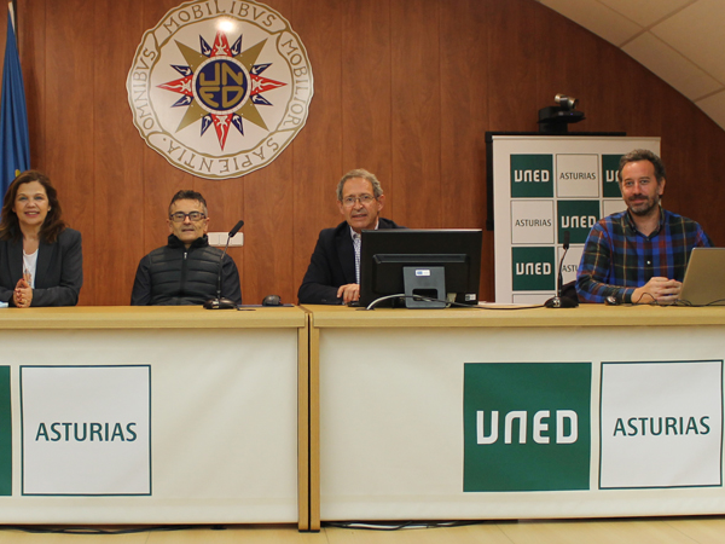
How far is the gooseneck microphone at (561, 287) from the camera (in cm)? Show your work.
Opposite edges: (568, 231), (547, 307)
Actual size across the view ≈ 25.9 cm
Size in the image = sqrt((568 - 547)^2 + (307 - 231)^2) = 79 px
Focal length ≈ 620 px
Distance = focal length * actual size / size in the image = 620 * 25.9 / 79 = 203.3 cm
